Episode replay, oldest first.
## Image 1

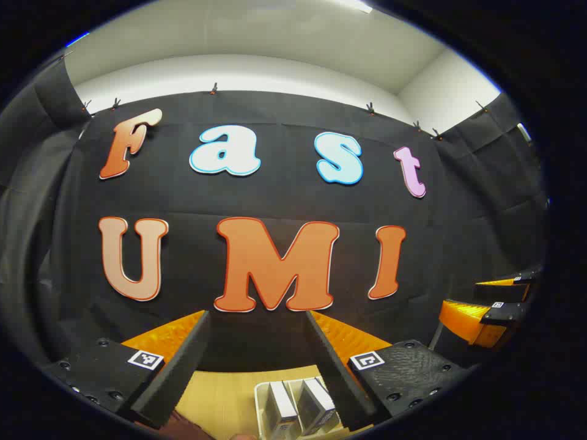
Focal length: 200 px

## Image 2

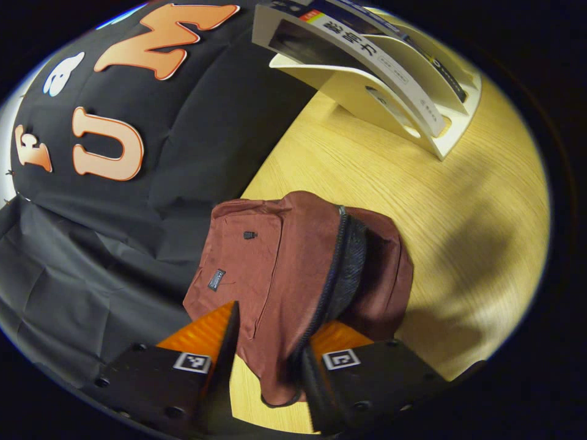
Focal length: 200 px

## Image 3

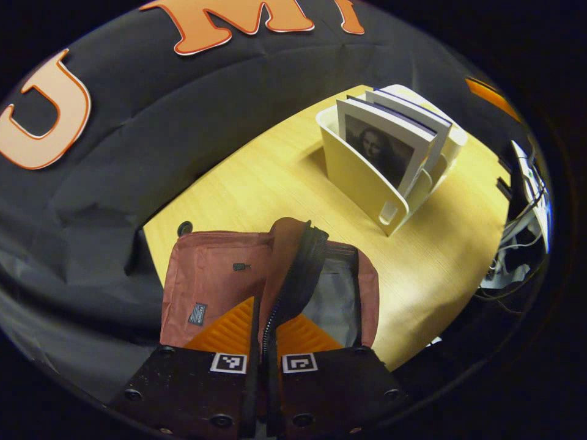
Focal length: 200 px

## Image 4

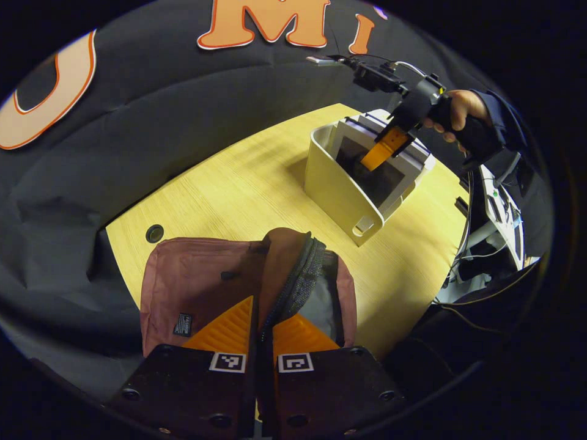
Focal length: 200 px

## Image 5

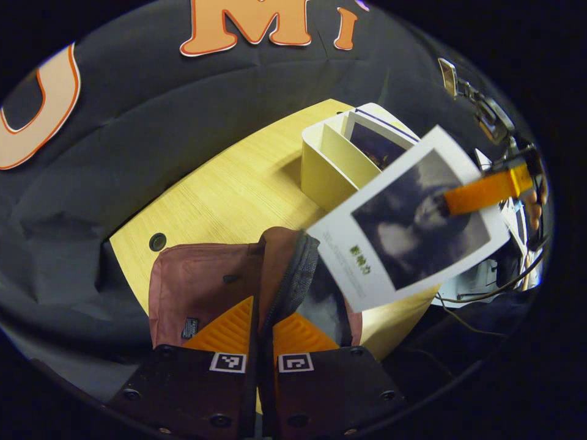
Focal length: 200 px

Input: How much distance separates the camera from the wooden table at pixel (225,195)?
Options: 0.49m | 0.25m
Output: 0.49m
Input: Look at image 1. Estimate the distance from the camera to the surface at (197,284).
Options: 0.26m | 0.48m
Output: 0.48m
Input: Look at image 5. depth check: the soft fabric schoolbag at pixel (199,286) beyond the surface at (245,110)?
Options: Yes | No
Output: No
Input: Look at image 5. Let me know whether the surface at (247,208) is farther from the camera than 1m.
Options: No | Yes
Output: No
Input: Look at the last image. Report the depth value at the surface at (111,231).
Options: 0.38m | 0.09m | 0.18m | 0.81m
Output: 0.38m
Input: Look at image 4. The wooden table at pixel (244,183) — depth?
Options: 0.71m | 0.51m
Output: 0.51m
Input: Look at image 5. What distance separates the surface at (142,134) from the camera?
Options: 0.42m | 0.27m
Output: 0.27m
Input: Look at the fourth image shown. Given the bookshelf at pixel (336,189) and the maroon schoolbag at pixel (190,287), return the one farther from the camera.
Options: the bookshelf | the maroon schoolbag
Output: the bookshelf
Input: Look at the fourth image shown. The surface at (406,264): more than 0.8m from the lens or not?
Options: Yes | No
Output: No
